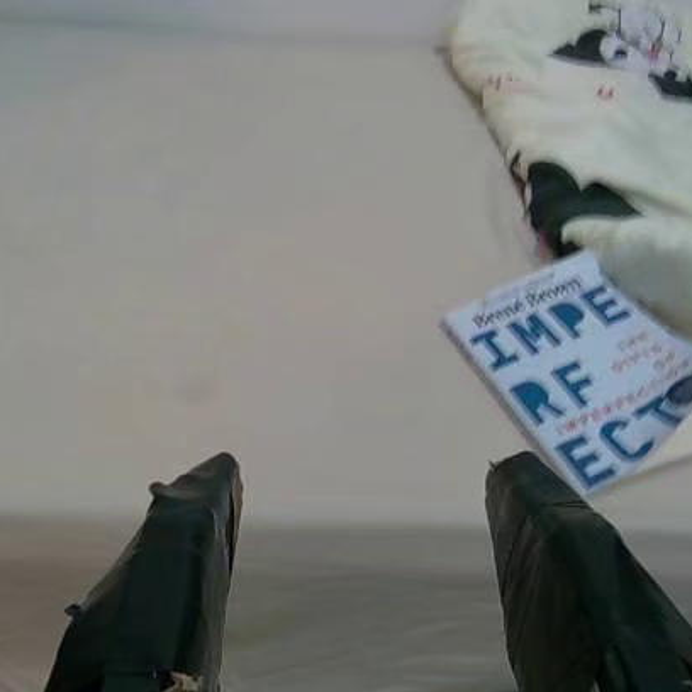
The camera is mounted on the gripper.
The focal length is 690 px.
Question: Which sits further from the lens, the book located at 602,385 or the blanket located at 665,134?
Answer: the blanket

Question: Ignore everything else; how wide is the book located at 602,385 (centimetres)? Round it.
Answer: 19 cm

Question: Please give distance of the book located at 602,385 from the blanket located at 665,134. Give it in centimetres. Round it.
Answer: 38 cm

